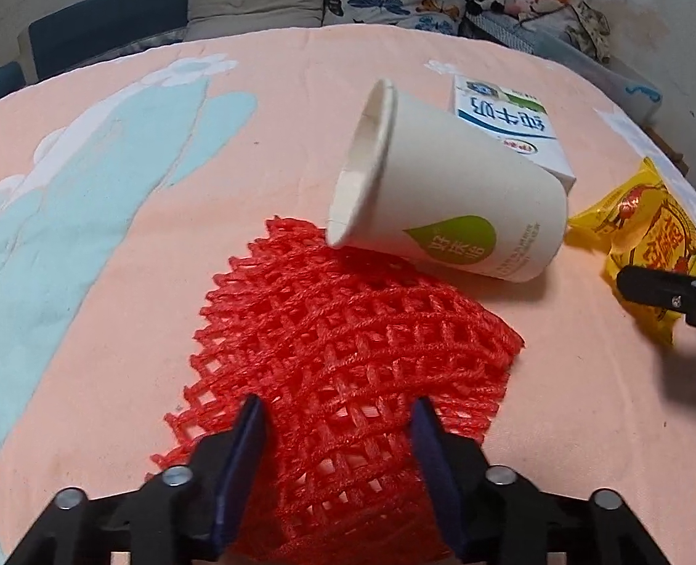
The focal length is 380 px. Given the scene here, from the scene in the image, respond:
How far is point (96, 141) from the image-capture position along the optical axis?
0.241m

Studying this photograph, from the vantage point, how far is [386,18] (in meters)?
1.326

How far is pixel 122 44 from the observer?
1290mm

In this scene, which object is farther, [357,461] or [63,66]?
[63,66]

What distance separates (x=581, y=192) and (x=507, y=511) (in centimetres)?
23.9

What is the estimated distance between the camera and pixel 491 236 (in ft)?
0.416

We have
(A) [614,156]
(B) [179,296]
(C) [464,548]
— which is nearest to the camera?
(C) [464,548]

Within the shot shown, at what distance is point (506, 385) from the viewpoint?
13.5cm

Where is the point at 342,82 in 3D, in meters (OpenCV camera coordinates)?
(-0.004, -0.172, 0.294)

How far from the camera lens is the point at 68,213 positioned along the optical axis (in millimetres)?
191

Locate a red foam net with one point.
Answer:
[349, 333]

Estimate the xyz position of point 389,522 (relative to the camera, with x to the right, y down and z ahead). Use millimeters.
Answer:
(13, 68, 93)

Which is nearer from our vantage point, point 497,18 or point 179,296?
point 179,296

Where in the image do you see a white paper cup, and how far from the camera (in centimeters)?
[454,205], 11.9 centimeters

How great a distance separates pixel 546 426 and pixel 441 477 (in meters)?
0.073

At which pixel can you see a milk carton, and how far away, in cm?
[509,127], 18.3 cm

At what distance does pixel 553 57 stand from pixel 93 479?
4.712 ft

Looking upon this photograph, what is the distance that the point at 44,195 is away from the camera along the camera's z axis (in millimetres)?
203

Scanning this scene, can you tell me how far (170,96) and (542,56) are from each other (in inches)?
50.64

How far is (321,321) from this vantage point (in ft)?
0.420
